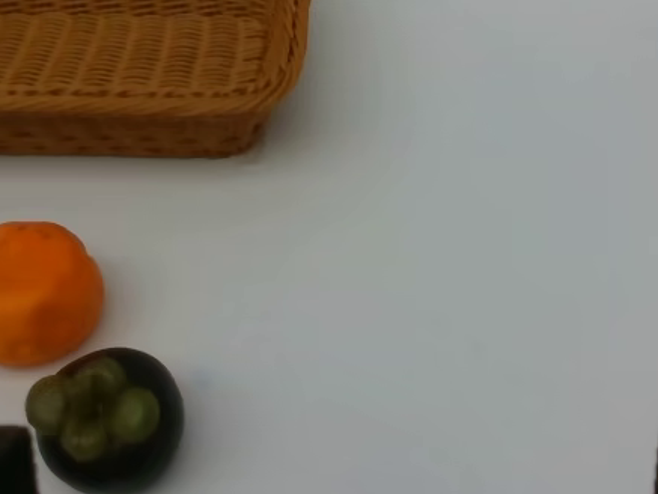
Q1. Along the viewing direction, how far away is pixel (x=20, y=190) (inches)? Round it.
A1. 21 inches

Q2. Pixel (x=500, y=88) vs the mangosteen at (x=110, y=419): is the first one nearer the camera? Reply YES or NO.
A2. NO

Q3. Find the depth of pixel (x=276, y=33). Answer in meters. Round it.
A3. 0.57 meters

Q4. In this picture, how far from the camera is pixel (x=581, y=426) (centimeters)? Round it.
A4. 42 centimeters

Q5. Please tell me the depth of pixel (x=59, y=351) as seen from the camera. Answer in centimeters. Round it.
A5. 44 centimeters

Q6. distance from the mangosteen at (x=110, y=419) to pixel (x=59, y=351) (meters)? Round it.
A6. 0.08 meters

